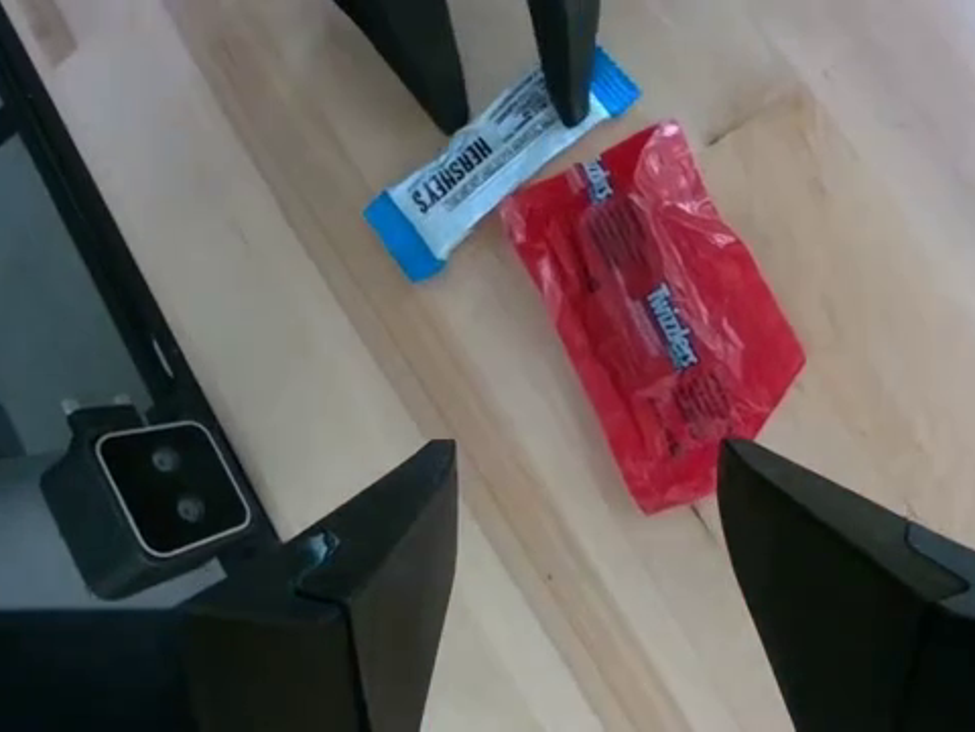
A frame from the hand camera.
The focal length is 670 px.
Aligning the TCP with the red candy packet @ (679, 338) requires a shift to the right.
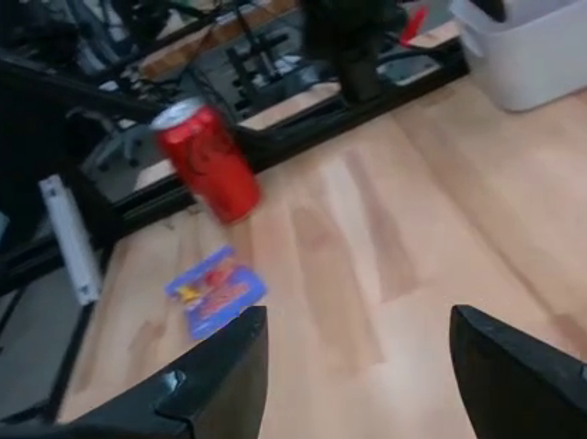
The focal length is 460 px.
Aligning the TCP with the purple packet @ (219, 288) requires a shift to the left.
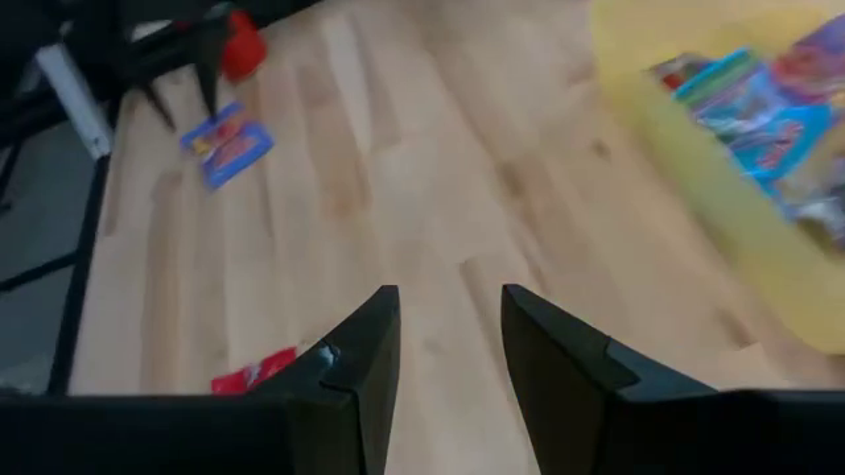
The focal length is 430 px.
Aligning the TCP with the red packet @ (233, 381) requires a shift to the left.
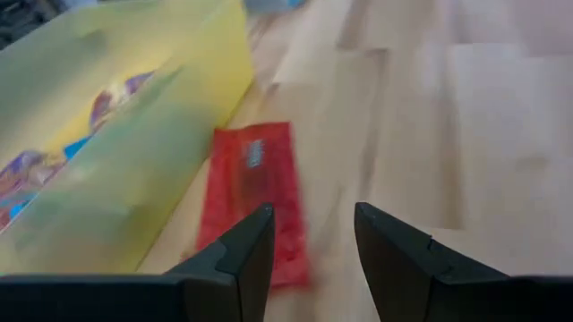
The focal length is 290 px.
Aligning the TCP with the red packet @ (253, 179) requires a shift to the left.
